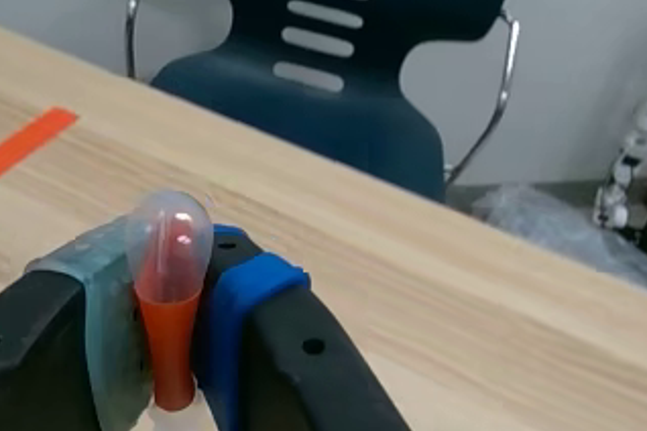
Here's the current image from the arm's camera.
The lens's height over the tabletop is 11.4 in.
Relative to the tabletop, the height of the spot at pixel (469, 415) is 0.0 in.
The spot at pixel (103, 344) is 8.2 in above the tabletop.
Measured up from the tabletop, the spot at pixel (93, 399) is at 8.0 in.
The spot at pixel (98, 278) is 8.5 in above the tabletop.
